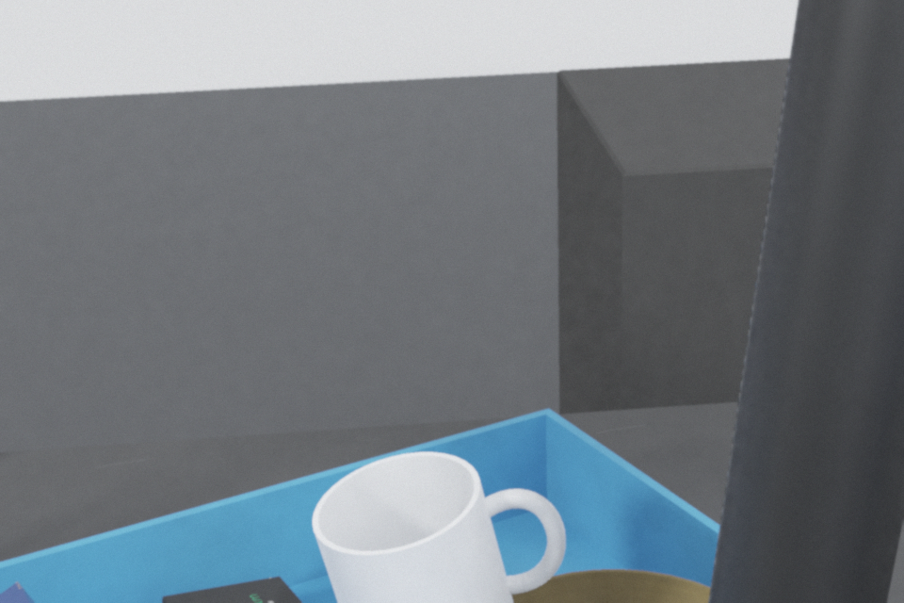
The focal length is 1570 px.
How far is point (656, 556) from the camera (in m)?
0.989
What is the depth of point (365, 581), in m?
0.794
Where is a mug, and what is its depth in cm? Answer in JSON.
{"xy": [412, 514], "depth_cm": 87.5}
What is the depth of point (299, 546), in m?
1.012
